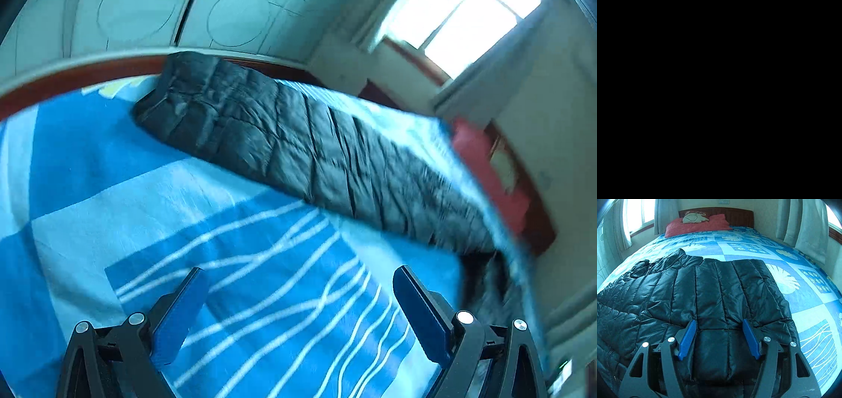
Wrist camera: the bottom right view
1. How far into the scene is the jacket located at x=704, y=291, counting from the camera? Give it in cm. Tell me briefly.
From the lens, the jacket located at x=704, y=291 is about 14.2 cm away.
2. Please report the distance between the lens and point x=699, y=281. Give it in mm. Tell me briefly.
Point x=699, y=281 has a depth from the camera of 155 mm.
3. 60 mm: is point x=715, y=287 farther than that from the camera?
yes
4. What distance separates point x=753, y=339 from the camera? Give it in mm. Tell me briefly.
Along the camera's viewing axis, point x=753, y=339 is 77 mm out.
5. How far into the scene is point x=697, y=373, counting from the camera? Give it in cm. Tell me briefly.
Along the camera's viewing axis, point x=697, y=373 is 7.7 cm out.
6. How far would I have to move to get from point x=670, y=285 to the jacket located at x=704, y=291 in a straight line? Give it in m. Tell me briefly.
As the crow flies, point x=670, y=285 to the jacket located at x=704, y=291 is 0.064 m.
